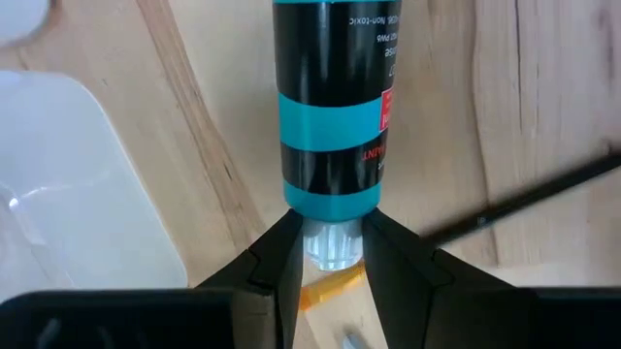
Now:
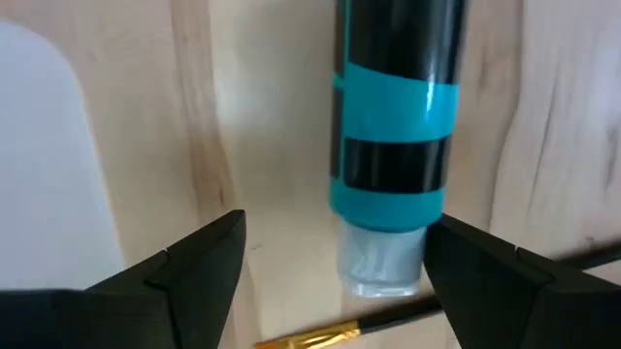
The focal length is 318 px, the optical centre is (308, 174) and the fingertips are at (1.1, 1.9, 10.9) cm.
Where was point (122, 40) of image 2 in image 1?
[117, 58]
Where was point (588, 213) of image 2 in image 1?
[597, 114]
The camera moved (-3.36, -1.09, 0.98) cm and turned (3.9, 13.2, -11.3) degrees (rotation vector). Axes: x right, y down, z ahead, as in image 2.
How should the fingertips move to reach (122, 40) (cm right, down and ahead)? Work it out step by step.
Match in image 1: (117, 58)
Lens distortion: small
Without the rotation = (117, 58) rotated by (-3.9, -13.2, 11.3) degrees = (39, 16)
Shift in x = 39 - 122 = -83 px
Pixels from centre = 39 - 308 = -269 px
Depth = (focal length · move right - pixels from centre · move ahead) / shift = (318 · (-3.36) - (-269) · 0.98) / (-83) = (-1068.48 - (-263.62)) / (-83) = -804.86 / (-83) = 9.7 cm
Right of the camera = (x - centre x) · depth / focal length = (122 - 308) · 9.7 / 318 = -5.7 cm
Down from the camera = (y - centre y) · depth / focal length = (40 - 174) · 9.7 / 318 = -4.1 cm
From the fingertips = (right, down, depth) - fingertips = (-5.7, -4.1, 9.7) - (1.1, 1.9, 10.9) = (-6.8, -6.0, -1.2) cm
Between the fingers? no
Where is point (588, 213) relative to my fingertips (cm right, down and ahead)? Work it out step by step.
Match in image 1: (597, 114)
Lens distortion: small
Without the rotation = (597, 114) rotated by (-3.9, -13.2, 11.3) degrees = (487, 186)
Shift in x = 487 - 588 = -101 px
Pixels from centre = 487 - 308 = 179 px
Depth = (focal length · move right - pixels from centre · move ahead) / shift = (318 · (-3.36) - 179 · 0.98) / (-101) = (-1068.48 - 175.42) / (-101) = -1243.9 / (-101) = 12.3 cm
Right of the camera ≈ 11.0 cm
Down from the camera ≈ 1.6 cm
From the fingertips = (right, down, depth) - fingertips = (11.0, 1.6, 12.3) - (1.1, 1.9, 10.9) = (9.9, -0.3, 1.4) cm
Between the fingers? no
